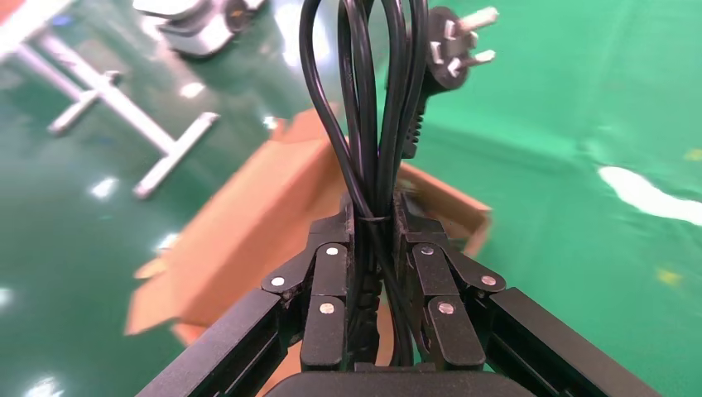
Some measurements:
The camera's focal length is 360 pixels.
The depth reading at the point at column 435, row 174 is 16.9 in.
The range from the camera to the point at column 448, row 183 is 16.5 in.
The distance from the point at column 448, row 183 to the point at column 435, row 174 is 0.8 in.
